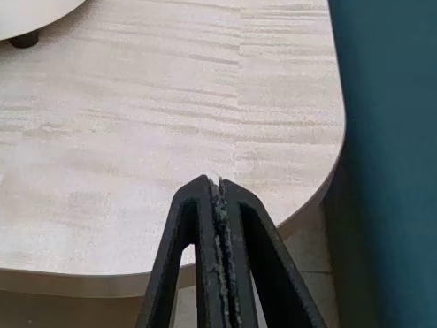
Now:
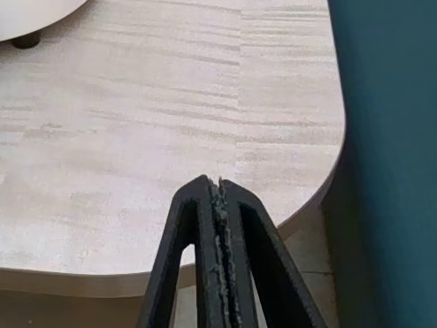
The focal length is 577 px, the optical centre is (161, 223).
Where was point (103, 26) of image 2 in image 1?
[102, 25]
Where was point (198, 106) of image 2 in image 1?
[197, 105]
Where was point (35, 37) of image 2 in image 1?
[34, 36]
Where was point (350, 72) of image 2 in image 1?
[350, 72]
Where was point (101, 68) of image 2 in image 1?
[100, 67]
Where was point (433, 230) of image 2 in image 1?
[434, 229]
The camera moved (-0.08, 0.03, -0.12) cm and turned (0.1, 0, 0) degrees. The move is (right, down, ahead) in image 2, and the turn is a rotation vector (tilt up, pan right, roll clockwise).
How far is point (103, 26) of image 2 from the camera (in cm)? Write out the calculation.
Match in image 1: (102, 25)
Lens distortion: small
Corrected for the turn = (102, 25) rotated by (-0.1, 0, 0) degrees = (102, 26)
Parallax in x = 102 - 103 = -1 px, too small to triangulate
Depth ~ 44.0 cm
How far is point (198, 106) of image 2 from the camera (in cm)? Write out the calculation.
Match in image 1: (197, 105)
Lens distortion: small
Corrected for the turn = (197, 105) rotated by (-0.1, 0, 0) degrees = (197, 106)
Parallax in x = 197 - 198 = -1 px, too small to triangulate
Depth ~ 37.6 cm
